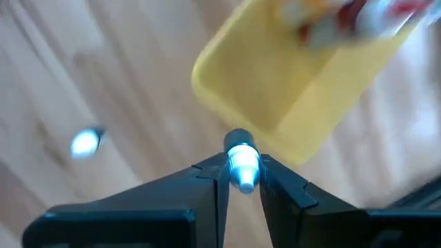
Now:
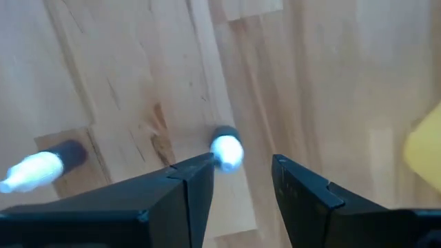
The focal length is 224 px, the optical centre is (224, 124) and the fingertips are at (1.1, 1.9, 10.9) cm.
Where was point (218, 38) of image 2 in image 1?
[70, 73]
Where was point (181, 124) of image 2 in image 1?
[63, 127]
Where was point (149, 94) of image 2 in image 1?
[32, 117]
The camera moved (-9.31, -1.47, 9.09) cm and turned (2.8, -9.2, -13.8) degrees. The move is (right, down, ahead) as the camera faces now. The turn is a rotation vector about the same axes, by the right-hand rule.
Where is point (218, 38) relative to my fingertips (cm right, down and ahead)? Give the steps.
Same point in image 1: (70, 73)
Lens distortion: small
Corrected for the turn = (70, 73) rotated by (-2.8, 9.2, 13.8) degrees = (133, 60)
Disparity in x = 133 - 218 = -85 px
Pixels from centre = 133 - 224 = -91 px
Depth = (focal length × move right - pixels from centre × move ahead) / disparity = (224 × (-9.31) - (-91) × 9.09) / (-85) = (-2085.44 - (-827.19)) / (-85) = -1258.25 / (-85) = 14.8 cm
Right of the camera = (x - centre x) × depth / focal length = (218 - 224) × 14.8 / 224 = -0.4 cm
Down from the camera = (y - centre y) × depth / focal length = (38 - 124) × 14.8 / 224 = -5.7 cm
From the fingertips = (right, down, depth) - fingertips = (-0.4, -5.7, 14.8) - (1.1, 1.9, 10.9) = (-1.5, -7.6, 3.9) cm
Between the fingers? no
